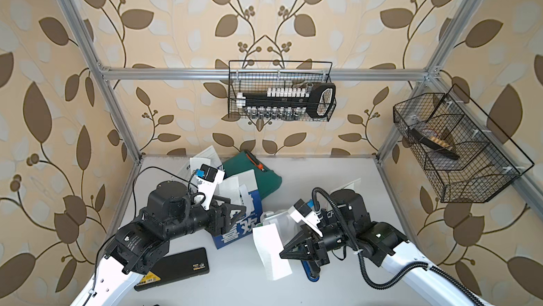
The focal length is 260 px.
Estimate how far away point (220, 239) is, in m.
0.90
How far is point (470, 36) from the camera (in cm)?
79.1
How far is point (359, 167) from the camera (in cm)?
119.4
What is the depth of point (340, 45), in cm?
87.4
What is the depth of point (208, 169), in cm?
53.2
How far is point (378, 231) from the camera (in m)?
0.54
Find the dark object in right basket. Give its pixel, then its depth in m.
(447, 153), 0.776 m
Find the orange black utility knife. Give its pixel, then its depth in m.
(248, 153), 1.102 m
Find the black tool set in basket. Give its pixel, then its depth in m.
(318, 99), 0.856 m
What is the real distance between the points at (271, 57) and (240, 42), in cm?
12.1
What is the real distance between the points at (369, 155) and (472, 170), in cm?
52.7
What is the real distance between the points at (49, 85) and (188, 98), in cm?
45.2
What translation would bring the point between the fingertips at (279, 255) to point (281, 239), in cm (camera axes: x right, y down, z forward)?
0.5, -3.9, -0.8
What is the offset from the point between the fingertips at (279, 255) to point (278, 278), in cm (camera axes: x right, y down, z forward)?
0.0, 6.1, 1.1
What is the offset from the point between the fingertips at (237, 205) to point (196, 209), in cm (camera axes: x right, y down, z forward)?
-8.5, 0.1, -9.2
